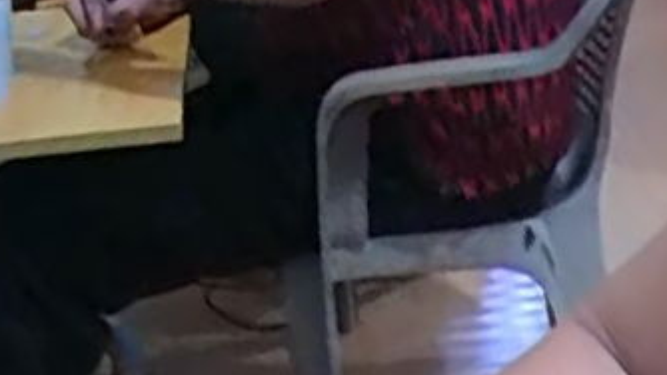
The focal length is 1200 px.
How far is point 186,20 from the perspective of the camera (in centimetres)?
120.4

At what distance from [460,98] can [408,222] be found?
12.8 centimetres

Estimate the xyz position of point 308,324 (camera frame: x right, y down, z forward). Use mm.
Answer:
(-34, 186, 1623)

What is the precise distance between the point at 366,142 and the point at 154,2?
11.31 inches

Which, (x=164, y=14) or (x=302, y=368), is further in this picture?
(x=302, y=368)

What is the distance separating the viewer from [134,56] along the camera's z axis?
115.5cm

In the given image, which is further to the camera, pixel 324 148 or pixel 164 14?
pixel 164 14

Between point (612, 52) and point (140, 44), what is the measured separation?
45.2cm

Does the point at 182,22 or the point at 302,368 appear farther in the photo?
the point at 302,368

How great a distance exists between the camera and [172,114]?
999 mm

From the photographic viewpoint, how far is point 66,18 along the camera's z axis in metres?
1.216

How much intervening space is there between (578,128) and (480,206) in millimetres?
121

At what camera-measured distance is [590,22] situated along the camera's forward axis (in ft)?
3.341

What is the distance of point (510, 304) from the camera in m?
1.623

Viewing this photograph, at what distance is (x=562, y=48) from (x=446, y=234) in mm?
217

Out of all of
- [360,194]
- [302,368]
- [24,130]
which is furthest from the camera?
[302,368]

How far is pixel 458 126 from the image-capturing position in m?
1.079

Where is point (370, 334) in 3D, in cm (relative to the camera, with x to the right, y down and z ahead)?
(4.9, 19.6, 159.3)

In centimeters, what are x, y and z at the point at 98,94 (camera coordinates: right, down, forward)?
(-20.4, -8.1, 103.8)

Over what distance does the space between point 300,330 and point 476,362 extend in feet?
0.790

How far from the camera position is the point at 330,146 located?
1.025 m

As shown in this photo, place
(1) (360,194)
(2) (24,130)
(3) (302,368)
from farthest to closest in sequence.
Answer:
1. (3) (302,368)
2. (1) (360,194)
3. (2) (24,130)

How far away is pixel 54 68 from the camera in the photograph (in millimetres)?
1126
